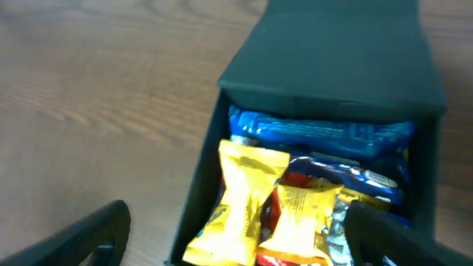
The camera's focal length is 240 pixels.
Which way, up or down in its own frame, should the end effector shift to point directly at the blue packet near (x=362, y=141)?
down
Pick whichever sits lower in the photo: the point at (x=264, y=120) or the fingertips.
the fingertips
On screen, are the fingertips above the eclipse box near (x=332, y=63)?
no
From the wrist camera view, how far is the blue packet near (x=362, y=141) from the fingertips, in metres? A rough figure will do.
0.17
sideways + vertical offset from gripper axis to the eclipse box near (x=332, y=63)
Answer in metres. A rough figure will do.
0.10 right; 0.03 up
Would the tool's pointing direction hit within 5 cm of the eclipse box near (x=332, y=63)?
no
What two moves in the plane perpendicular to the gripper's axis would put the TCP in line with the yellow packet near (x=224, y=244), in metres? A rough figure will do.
0.01 left; 0.10 down
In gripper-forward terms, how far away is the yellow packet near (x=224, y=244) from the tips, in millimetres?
74
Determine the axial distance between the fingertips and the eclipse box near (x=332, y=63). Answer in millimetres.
187
